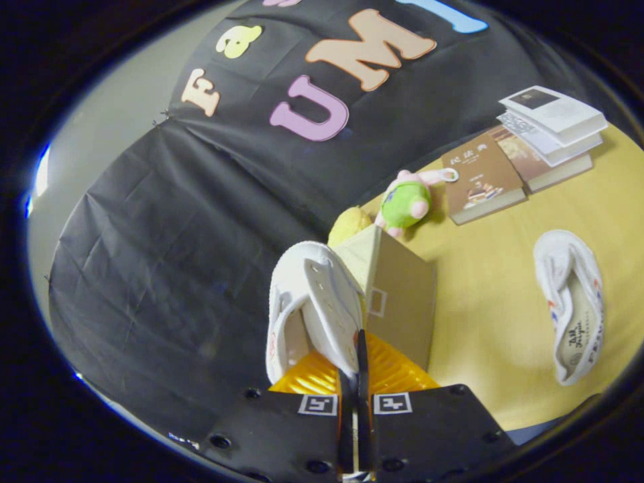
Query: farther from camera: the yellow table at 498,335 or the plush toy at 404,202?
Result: the plush toy
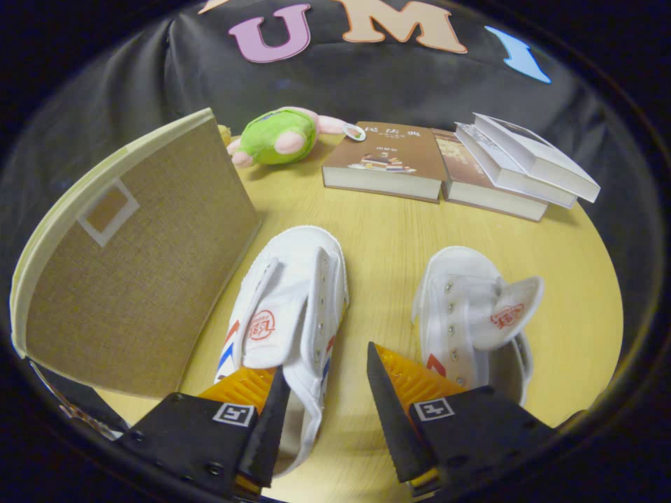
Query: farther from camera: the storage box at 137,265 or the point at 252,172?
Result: the point at 252,172
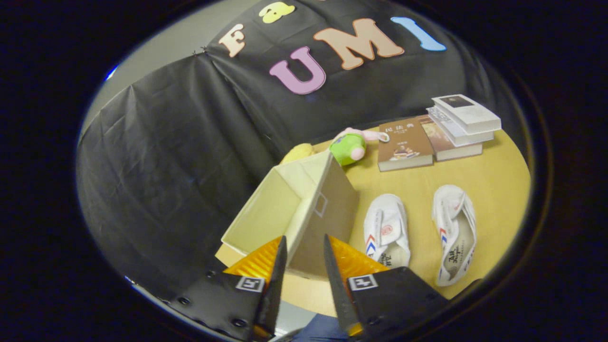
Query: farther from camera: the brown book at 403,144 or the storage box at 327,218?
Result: the brown book
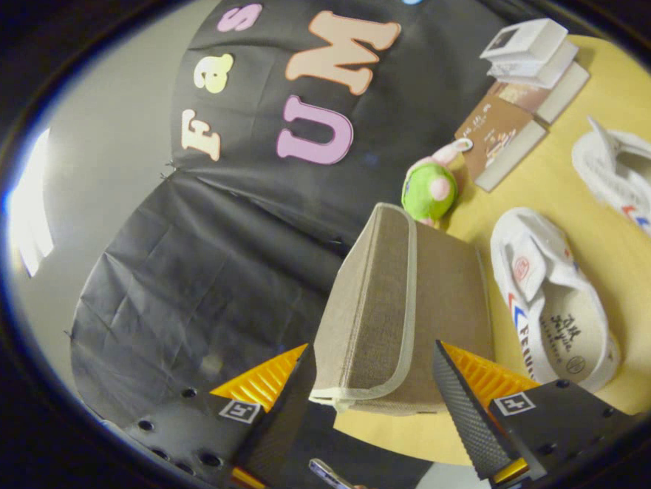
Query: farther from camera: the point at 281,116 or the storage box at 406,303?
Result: the point at 281,116
